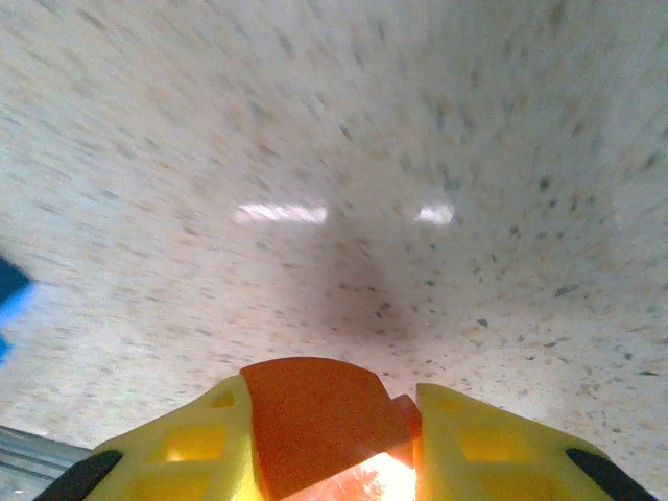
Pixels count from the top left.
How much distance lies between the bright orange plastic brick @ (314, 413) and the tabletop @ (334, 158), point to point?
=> 5.4 centimeters
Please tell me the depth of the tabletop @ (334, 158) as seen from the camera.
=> 9.1 centimeters
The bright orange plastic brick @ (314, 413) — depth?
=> 8.1 centimeters
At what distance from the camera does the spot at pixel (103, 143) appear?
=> 10.8 centimeters
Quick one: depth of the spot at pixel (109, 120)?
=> 10.3 centimeters
